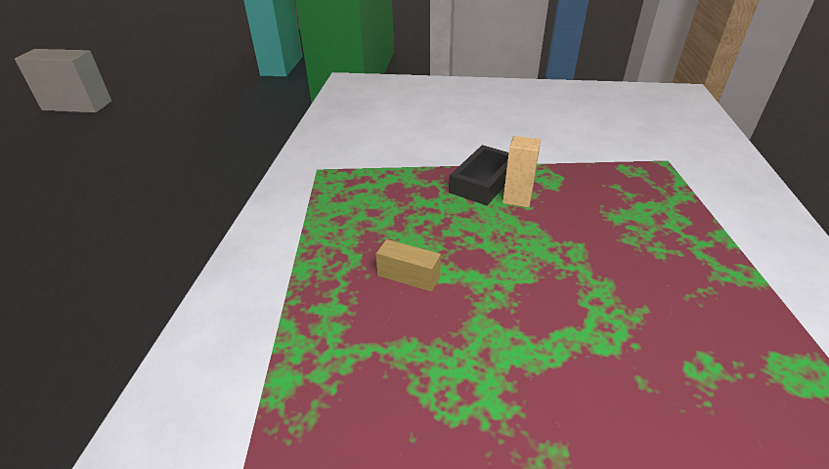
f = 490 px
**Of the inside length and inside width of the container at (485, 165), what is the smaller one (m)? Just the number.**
0.032

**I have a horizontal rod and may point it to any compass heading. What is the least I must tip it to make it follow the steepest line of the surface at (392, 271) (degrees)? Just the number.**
90

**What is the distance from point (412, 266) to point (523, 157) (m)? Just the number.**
0.159

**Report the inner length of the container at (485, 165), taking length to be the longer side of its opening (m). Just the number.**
0.061

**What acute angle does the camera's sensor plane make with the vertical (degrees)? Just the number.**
39

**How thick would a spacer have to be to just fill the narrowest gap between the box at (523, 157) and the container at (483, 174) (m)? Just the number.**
0.006

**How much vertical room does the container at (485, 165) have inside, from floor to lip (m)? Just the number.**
0.015

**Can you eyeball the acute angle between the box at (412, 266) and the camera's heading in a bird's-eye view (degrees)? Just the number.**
66

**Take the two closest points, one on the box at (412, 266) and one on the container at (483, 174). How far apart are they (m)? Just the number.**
0.116

